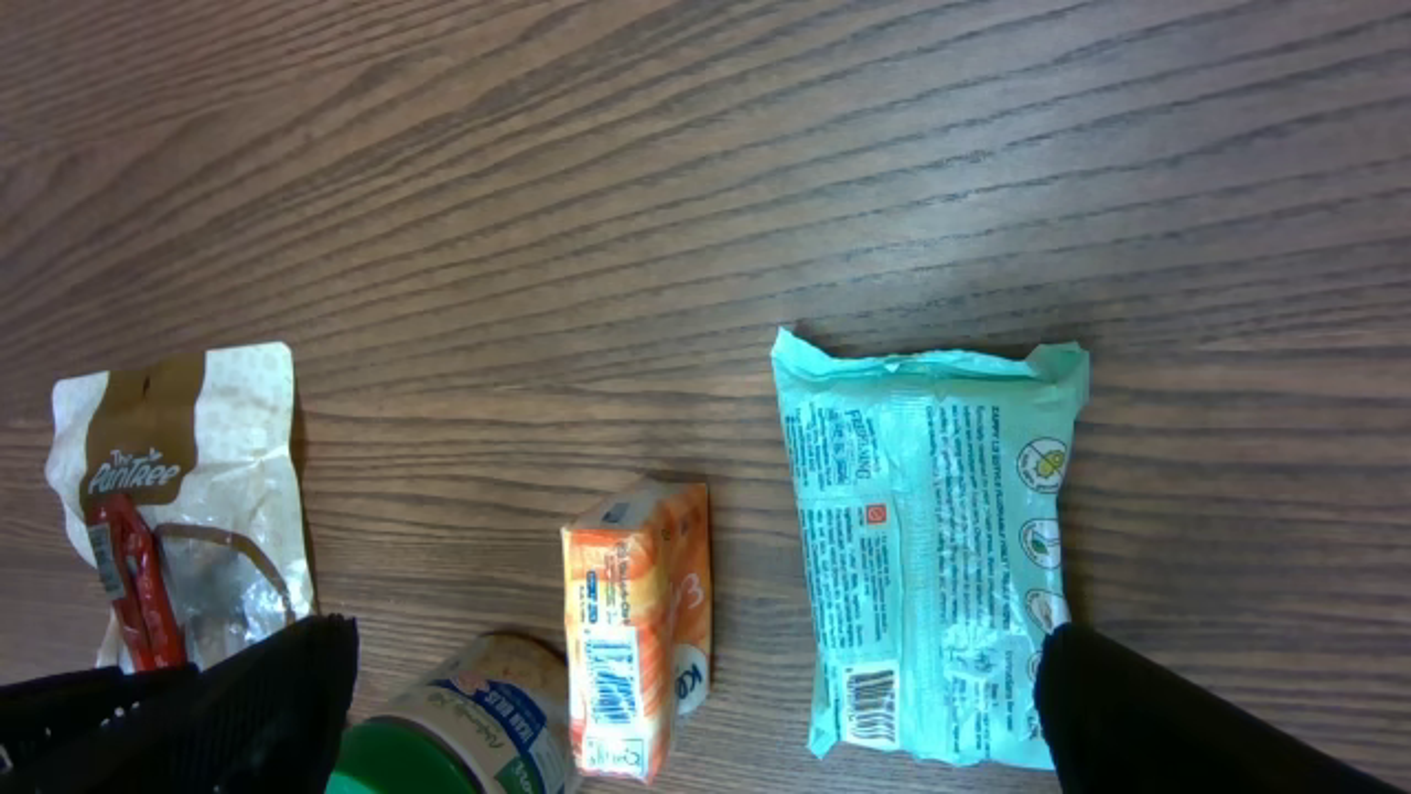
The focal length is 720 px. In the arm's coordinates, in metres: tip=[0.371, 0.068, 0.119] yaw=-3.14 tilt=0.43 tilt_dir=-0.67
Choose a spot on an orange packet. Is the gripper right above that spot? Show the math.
Orange packet: at (640, 539)
Spot straight below the gripper: (830, 467)
Offset right in the picture ≈ -0.045 m
Offset up in the picture ≈ -0.018 m
Picture right, in the arm's axes = (cos(yaw), sin(yaw)) = (cos(-3.14), sin(-3.14)) = (-1.000, -0.002)
Picture up, in the arm's axes = (-sin(yaw), cos(yaw)) = (0.002, -1.000)
Move = offset right * picture right + offset up * picture up = -0.045 * (-1.000, -0.002) + (-0.018) * (0.002, -1.000) = (0.045, 0.018) m
Target = tip + move = (0.371, 0.068) + (0.045, 0.018) = (0.416, 0.086) m
Length of the move = sqrt(0.045^2 + 0.018^2) = 0.048 m
Lined up (within 0.02 m)? 0.048 >= 0.02, so no
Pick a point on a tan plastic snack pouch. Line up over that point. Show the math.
Tan plastic snack pouch: at (168, 428)
Spot straight below the gripper: (830, 467)
Offset right in the picture ≈ -0.280 m
Offset up in the picture ≈ -0.016 m (measured parallel to the ground, though from here the point appears above the landing spot)
Picture right, in the arm's axes = (cos(yaw), sin(yaw)) = (cos(-3.14), sin(-3.14)) = (-1.000, -0.002)
Picture up, in the arm's axes = (-sin(yaw), cos(yaw)) = (0.002, -1.000)
Move = offset right * picture right + offset up * picture up = -0.280 * (-1.000, -0.002) + (-0.016) * (0.002, -1.000) = (0.280, 0.017) m
Target = tip + move = (0.371, 0.068) + (0.280, 0.017) = (0.651, 0.085) m
Length of the move = sqrt(0.280^2 + 0.017^2) = 0.281 m
Lined up to begin with (within 0.02 m)? 0.281 >= 0.02, so no
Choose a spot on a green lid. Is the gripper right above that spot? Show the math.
Green lid: at (393, 742)
Spot straight below the gripper: (830, 467)
Offset right in the picture ≈ -0.115 m
Offset up in the picture ≈ -0.083 m
Picture right, in the arm's axes = (cos(yaw), sin(yaw)) = (cos(-3.14), sin(-3.14)) = (-1.000, -0.002)
Picture up, in the arm's axes = (-sin(yaw), cos(yaw)) = (0.002, -1.000)
Move = offset right * picture right + offset up * picture up = -0.115 * (-1.000, -0.002) + (-0.083) * (0.002, -1.000) = (0.115, 0.083) m
Target = tip + move = (0.371, 0.068) + (0.115, 0.083) = (0.486, 0.151) m
Length of the move = sqrt(0.115^2 + 0.083^2) = 0.142 m
Lined up (within 0.02 m)? 0.142 >= 0.02, so no
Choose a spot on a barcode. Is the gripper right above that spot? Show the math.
Barcode: at (609, 651)
Spot straight below the gripper: (830, 467)
Offset right in the picture ≈ -0.052 m
Offset up in the picture ≈ -0.050 m
Picture right, in the arm's axes = (cos(yaw), sin(yaw)) = (cos(-3.14), sin(-3.14)) = (-1.000, -0.002)
Picture up, in the arm's axes = (-sin(yaw), cos(yaw)) = (0.002, -1.000)
Move = offset right * picture right + offset up * picture up = -0.052 * (-1.000, -0.002) + (-0.050) * (0.002, -1.000) = (0.052, 0.050) m
Target = tip + move = (0.371, 0.068) + (0.052, 0.050) = (0.423, 0.118) m
Length of the move = sqrt(0.052^2 + 0.050^2) = 0.072 m
Lined up (within 0.02 m)? 0.072 >= 0.02, so no
